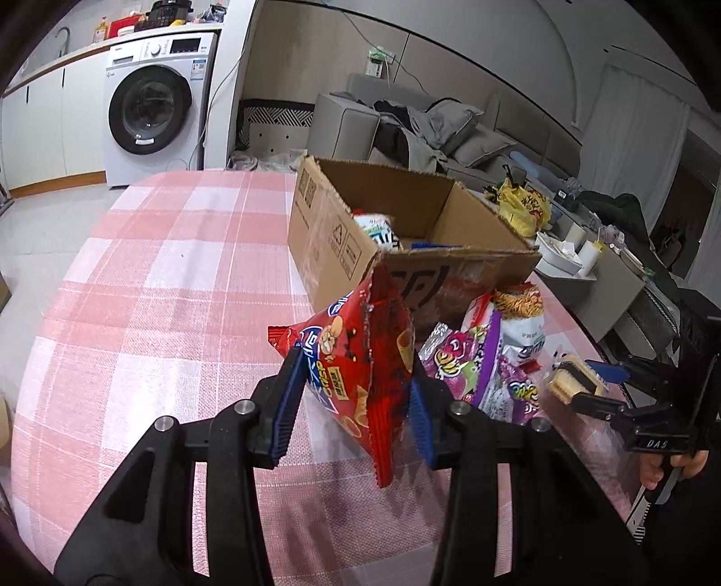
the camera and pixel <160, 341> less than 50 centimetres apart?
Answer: Yes.
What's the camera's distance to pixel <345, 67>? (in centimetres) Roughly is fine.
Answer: 211 centimetres.
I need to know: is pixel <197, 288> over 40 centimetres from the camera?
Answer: No.
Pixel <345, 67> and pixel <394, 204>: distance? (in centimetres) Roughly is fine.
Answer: 265 centimetres.
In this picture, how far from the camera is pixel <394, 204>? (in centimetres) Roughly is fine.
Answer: 42 centimetres.
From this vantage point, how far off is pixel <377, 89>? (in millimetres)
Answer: 2272 millimetres.
